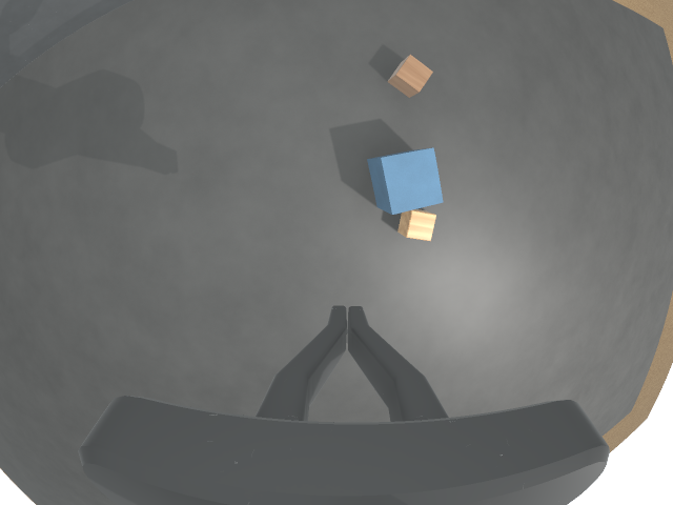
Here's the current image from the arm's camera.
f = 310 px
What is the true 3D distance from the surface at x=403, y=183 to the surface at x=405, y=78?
9.8 centimeters
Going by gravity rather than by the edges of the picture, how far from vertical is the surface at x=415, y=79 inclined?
90°
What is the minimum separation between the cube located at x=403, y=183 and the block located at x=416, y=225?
0.5 centimeters
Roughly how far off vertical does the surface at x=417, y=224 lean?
90°
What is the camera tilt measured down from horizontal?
73°
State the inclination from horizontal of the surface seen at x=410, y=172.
0°
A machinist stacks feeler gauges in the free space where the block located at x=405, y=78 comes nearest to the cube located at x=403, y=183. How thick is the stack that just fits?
5.2 centimeters
